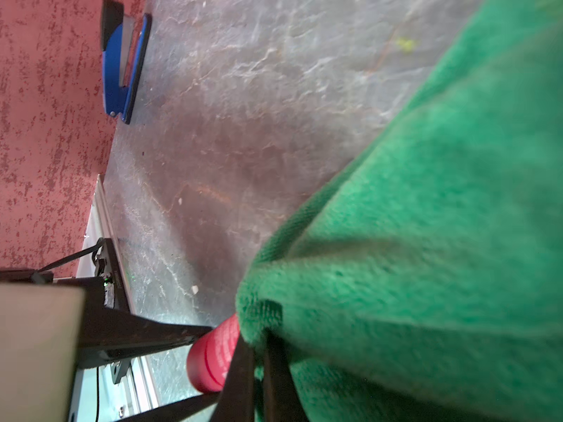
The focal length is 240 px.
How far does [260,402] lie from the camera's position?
0.071 meters

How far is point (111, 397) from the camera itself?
297mm

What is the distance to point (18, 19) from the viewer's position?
0.332 meters

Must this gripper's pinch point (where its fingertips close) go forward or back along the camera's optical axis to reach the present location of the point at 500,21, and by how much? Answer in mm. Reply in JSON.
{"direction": "back", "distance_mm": 23}

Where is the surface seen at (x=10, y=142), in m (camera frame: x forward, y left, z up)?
(0.388, 0.500, 0.118)

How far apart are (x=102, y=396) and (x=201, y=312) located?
11.67 inches

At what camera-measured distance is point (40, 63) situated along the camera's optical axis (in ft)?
1.210

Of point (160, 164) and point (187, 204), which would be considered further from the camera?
point (160, 164)

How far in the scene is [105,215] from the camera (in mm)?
423

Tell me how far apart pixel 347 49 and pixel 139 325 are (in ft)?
0.560

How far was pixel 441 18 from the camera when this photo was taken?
0.093 meters

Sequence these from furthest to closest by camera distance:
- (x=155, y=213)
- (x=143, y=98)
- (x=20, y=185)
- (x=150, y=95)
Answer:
(x=20, y=185) → (x=143, y=98) → (x=150, y=95) → (x=155, y=213)

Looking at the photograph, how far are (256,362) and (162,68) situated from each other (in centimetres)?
33.4

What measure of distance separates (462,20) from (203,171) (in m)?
0.172

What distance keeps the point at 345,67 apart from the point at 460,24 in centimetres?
4.3

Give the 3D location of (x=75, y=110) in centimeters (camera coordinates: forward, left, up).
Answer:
(42.7, 40.8, 18.5)

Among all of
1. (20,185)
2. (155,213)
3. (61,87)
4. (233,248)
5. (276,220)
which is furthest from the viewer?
(20,185)

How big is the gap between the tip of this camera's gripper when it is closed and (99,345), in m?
0.081

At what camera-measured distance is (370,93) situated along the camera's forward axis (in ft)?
0.356

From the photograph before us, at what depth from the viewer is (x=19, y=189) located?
1.401 feet

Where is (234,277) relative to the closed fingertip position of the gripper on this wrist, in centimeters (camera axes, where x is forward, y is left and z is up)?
(6.3, 2.4, 0.7)

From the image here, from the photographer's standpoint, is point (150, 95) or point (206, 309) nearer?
point (206, 309)

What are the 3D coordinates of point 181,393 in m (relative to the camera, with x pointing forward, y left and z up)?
(0.189, 0.083, -0.140)

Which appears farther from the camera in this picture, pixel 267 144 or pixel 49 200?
pixel 49 200

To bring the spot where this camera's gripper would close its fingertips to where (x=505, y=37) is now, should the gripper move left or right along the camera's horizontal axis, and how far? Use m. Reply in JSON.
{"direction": "right", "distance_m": 0.070}

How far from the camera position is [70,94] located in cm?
41.2

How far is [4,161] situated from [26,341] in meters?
0.594
